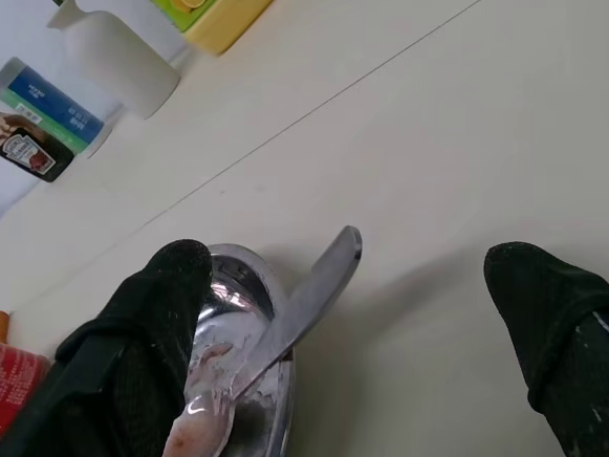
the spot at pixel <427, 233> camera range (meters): 0.142
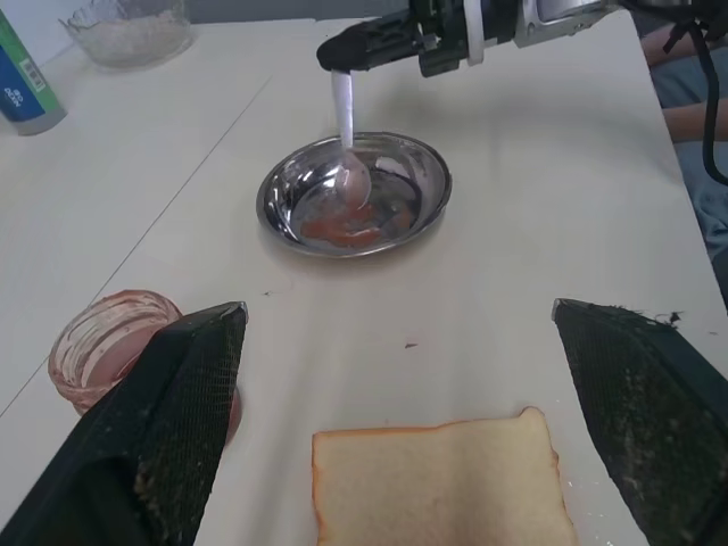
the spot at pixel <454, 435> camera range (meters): 0.218
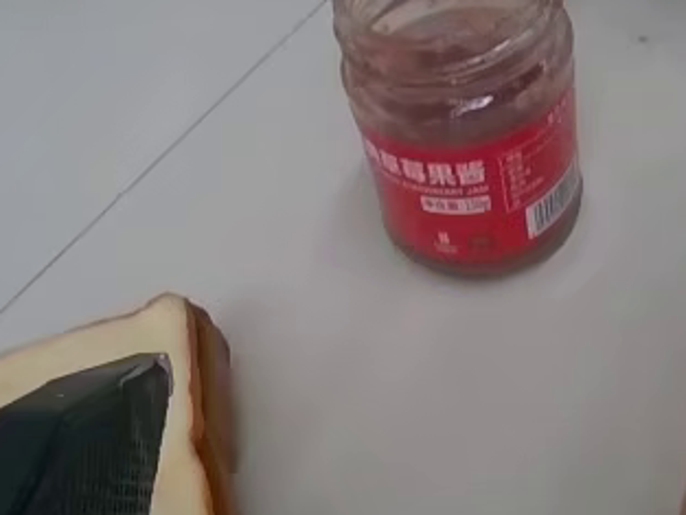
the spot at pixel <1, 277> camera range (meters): 0.300
